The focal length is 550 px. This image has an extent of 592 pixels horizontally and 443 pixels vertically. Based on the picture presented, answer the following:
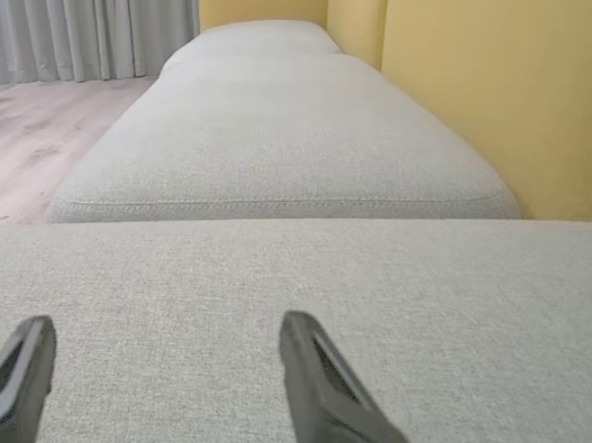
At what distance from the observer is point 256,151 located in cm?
70.6

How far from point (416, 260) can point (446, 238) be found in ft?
0.18

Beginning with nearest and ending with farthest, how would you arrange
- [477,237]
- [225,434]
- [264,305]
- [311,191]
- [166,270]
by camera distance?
1. [225,434]
2. [264,305]
3. [166,270]
4. [477,237]
5. [311,191]

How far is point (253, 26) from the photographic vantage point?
2.44m

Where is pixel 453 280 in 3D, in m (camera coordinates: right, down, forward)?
(0.094, 0.038, 0.372)

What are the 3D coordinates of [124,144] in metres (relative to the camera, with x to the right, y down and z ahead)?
(-0.236, -0.110, 0.756)

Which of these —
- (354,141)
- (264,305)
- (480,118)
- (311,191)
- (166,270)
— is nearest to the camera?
(264,305)

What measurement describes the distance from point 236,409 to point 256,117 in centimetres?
64.2

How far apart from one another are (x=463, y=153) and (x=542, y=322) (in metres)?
0.46

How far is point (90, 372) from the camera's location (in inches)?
10.02

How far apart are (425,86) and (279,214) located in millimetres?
648

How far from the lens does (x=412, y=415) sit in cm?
25.1

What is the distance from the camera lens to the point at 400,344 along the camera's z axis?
0.30 meters

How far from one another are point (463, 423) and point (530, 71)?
0.60m

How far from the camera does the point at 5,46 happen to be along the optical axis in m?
3.50

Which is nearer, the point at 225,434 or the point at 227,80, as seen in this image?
the point at 225,434

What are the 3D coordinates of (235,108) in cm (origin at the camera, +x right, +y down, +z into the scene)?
(-9.5, -17.5, 88.4)

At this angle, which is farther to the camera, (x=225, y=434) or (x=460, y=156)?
(x=460, y=156)

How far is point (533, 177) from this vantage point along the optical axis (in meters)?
0.72

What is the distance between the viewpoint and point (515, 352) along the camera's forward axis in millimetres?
303

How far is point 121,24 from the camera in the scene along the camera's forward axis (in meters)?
3.54

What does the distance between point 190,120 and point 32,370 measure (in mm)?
772

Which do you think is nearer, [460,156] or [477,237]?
[477,237]
